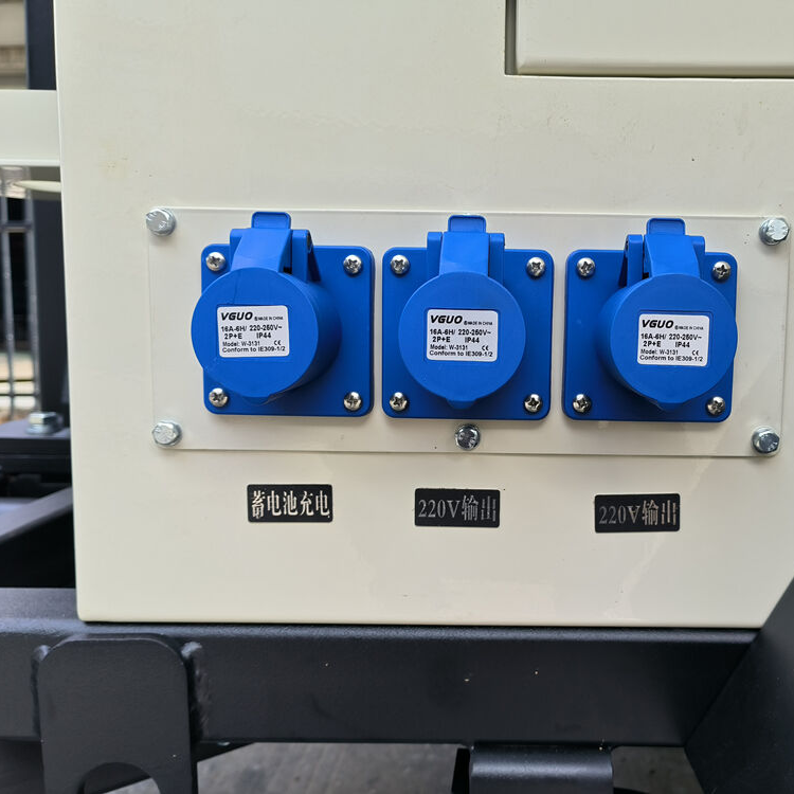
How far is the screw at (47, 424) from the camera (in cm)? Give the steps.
Edges: (27, 422), (63, 422)
Real size ≈ 2.9 cm
Size in the image = 63 - 27 = 36 px
Focal length ≈ 830 px
Distance from the camera = focal length · real size / size in the image = 830 · 2.9 / 36 = 66.9 cm
